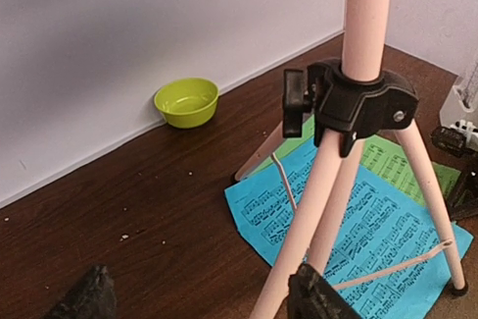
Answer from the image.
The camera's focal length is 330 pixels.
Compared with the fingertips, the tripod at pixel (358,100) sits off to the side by 6.8 centimetres right.
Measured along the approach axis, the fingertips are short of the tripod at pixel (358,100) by 6.1 centimetres.
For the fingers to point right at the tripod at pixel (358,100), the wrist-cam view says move up.
